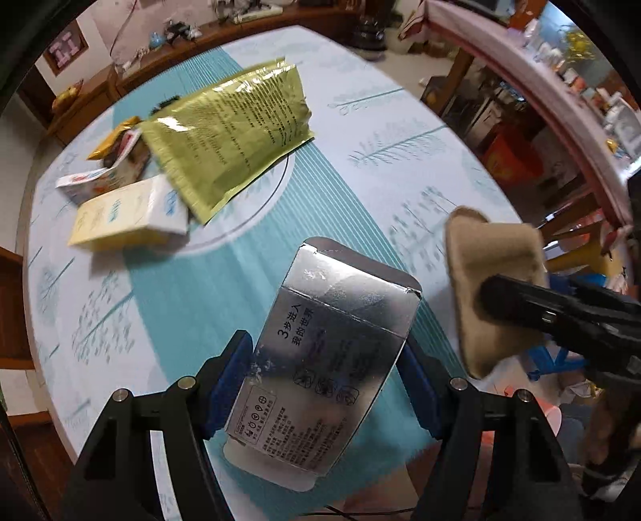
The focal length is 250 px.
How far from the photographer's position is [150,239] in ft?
0.58

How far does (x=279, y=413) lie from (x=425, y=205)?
203 mm

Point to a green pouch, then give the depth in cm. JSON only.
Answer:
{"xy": [236, 132], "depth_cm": 17.2}

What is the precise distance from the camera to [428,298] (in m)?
0.19

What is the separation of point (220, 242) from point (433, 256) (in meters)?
0.18

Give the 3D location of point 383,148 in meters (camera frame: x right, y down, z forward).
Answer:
(0.066, -0.125, 0.221)

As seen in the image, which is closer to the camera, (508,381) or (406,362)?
(406,362)

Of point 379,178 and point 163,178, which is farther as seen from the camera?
point 379,178

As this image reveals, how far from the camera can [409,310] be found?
0.10m

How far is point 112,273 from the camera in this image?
0.581ft

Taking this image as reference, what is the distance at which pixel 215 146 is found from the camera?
16.9 cm

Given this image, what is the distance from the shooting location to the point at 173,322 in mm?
172

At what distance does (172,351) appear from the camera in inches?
6.52

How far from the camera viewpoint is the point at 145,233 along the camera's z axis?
16.3 centimetres

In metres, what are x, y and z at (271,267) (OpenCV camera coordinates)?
(-0.036, -0.002, 0.187)

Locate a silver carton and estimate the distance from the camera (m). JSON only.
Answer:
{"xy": [320, 360], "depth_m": 0.103}

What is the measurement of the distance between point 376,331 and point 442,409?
4.6 cm

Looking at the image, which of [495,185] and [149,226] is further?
[495,185]

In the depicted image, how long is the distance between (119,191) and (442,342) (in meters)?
0.30
